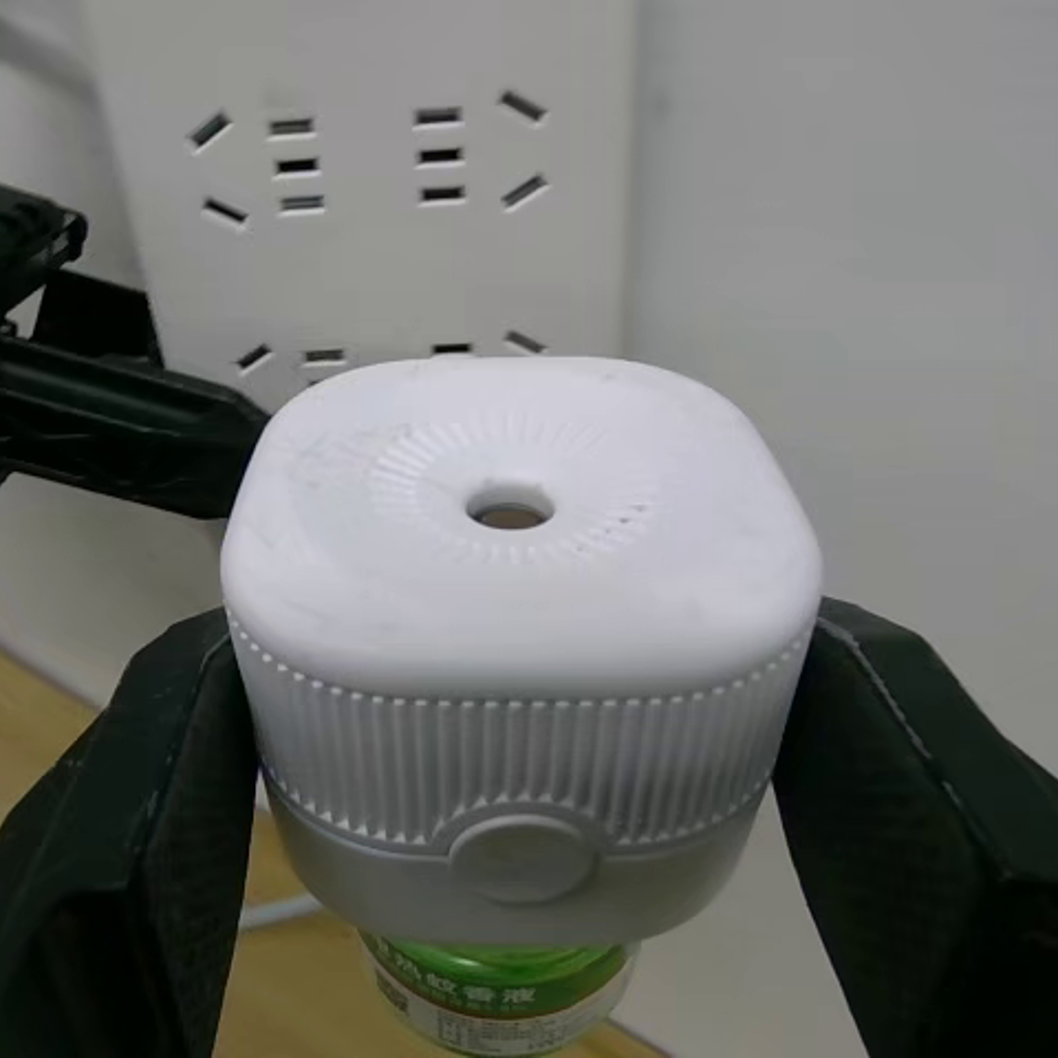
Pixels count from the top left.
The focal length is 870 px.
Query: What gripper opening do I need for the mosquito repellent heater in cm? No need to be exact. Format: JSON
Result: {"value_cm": 5}
